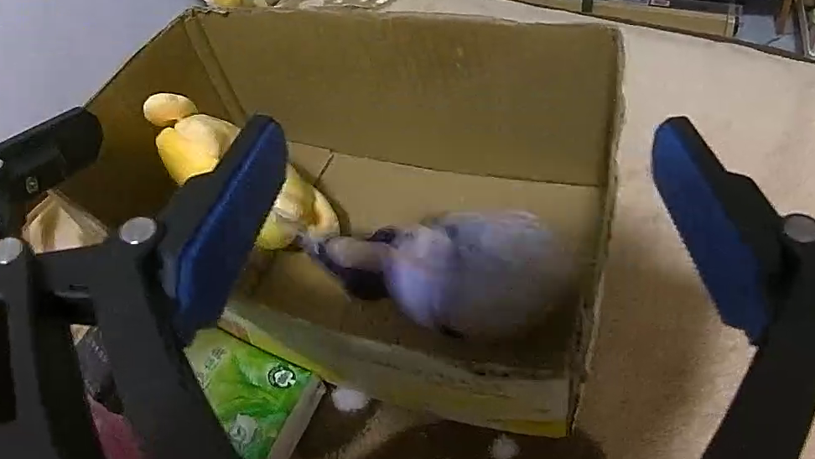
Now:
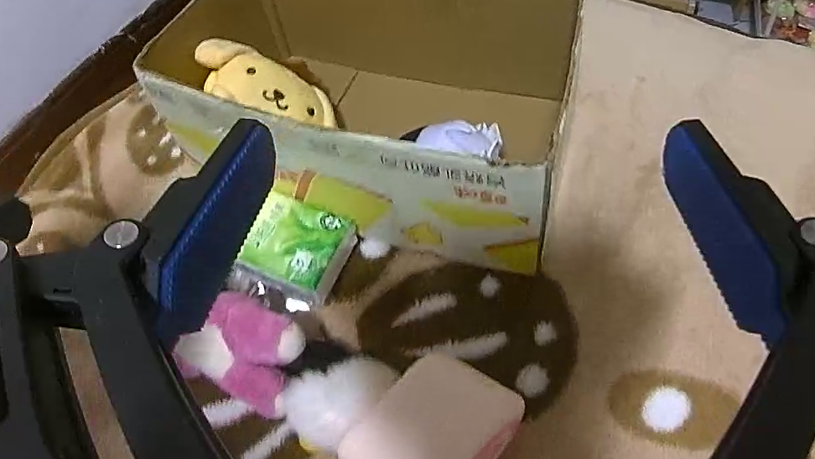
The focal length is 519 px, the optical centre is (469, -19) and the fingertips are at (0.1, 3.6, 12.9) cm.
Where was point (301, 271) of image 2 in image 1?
[243, 443]
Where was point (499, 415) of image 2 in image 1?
out of view
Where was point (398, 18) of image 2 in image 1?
[373, 89]
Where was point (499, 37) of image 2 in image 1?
[509, 110]
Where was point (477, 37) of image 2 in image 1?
[480, 110]
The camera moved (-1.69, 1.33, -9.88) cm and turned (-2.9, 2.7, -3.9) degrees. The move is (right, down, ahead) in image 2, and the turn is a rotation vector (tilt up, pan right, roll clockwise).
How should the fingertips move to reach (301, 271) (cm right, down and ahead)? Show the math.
In image 1: (243, 443)
Lens distortion: too large to triangulate
Depth by eye ≈ 22.8 cm
Right of the camera ≈ -8.7 cm
Down from the camera ≈ 15.0 cm
Offset = (right, down, depth) - fingertips = (-8.7, 15.0, 22.8) - (0.1, 3.6, 12.9) = (-8.8, 11.4, 9.9) cm
Is that point where the fingertips would close? no
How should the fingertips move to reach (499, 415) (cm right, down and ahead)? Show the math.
In image 1: out of view, so can't triangulate
Depth by eye ≈ 16.1 cm
Right of the camera ≈ 1.2 cm
Down from the camera ≈ 18.3 cm
Offset = (right, down, depth) - fingertips = (1.2, 18.3, 16.1) - (0.1, 3.6, 12.9) = (1.1, 14.7, 3.2) cm
Is that point where the fingertips would close? no
